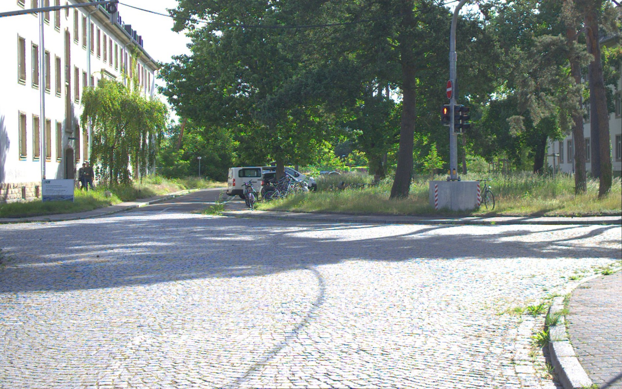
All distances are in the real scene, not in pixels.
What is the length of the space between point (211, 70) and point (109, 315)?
43998 mm

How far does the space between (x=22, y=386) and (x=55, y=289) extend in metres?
6.60

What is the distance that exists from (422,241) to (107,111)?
142ft

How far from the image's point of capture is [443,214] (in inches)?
1359

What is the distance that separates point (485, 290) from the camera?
14327 millimetres

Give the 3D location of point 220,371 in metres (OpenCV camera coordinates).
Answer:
(-0.67, 1.36, 8.40)

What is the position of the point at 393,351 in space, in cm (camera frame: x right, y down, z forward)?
(73, 138, 960)

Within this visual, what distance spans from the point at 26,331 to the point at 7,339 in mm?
493

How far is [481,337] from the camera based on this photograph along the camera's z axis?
1040 centimetres

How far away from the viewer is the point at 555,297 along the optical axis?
44.2 feet

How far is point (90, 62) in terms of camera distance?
6673 centimetres

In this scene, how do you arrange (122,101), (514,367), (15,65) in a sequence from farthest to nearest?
(122,101), (15,65), (514,367)

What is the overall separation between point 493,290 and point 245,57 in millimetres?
40746

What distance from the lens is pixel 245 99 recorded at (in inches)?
2122

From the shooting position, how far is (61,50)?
5784 cm

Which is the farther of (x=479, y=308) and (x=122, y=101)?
(x=122, y=101)

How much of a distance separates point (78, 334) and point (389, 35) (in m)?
29.9

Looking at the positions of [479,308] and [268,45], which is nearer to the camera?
[479,308]

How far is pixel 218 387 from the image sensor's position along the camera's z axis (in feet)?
25.6

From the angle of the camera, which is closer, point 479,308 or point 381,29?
point 479,308

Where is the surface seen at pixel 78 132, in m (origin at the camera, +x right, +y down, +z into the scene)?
(-12.98, -3.26, 62.65)

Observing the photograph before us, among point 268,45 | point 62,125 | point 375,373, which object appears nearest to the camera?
point 375,373

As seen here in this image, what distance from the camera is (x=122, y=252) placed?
811 inches
